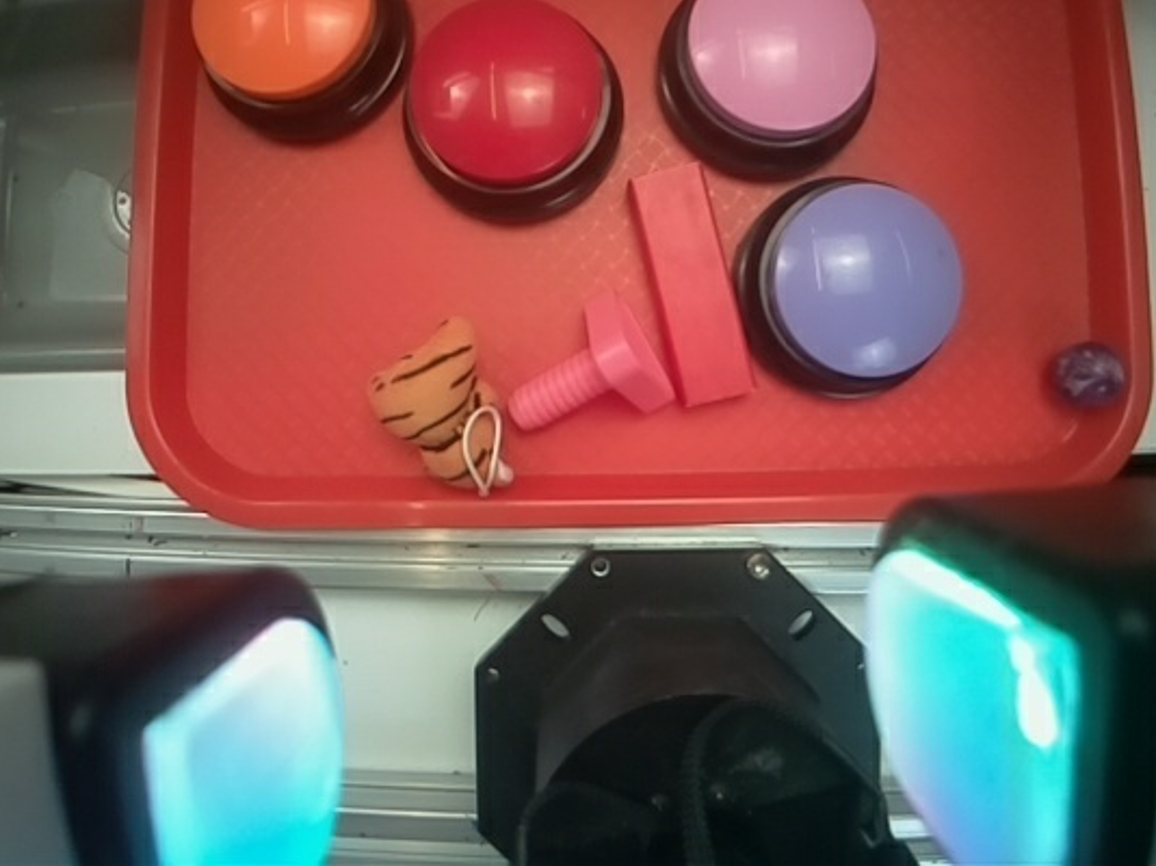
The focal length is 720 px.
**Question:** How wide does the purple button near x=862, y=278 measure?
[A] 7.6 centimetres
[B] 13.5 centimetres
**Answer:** A

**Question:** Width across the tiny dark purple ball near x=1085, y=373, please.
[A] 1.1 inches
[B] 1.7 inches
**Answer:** A

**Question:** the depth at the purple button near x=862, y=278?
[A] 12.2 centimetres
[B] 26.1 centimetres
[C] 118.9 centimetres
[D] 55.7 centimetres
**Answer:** B

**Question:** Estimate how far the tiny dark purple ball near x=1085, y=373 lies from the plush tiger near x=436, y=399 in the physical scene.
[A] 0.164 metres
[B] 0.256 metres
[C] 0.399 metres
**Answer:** B

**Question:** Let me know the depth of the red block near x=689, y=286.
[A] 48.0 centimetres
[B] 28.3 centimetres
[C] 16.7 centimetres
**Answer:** B

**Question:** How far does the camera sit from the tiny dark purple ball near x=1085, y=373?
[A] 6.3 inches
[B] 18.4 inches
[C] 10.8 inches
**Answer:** C

